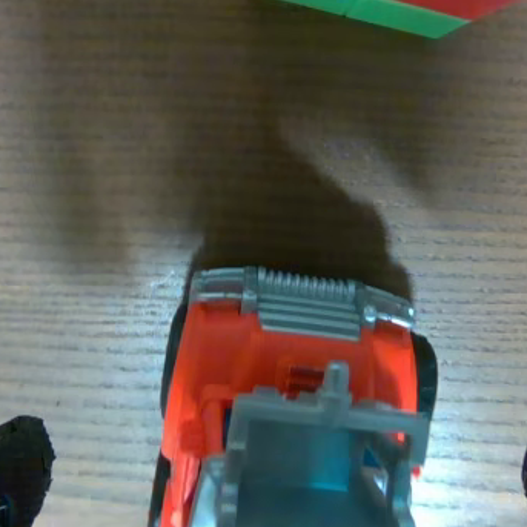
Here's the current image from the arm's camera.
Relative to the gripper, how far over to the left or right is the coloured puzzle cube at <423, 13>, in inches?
1.2 right
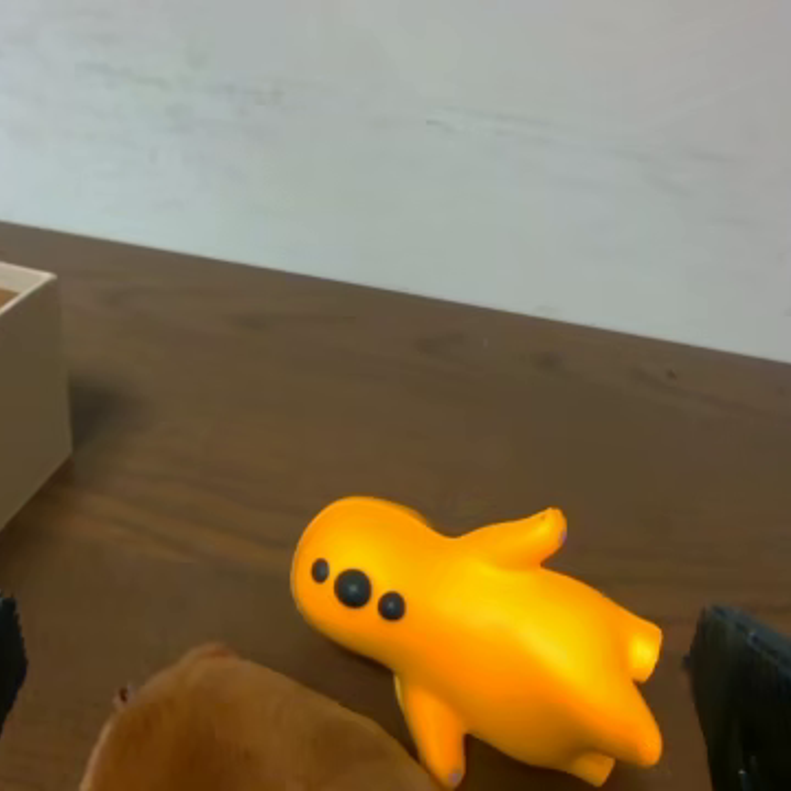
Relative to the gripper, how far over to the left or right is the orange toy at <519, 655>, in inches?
2.2 right
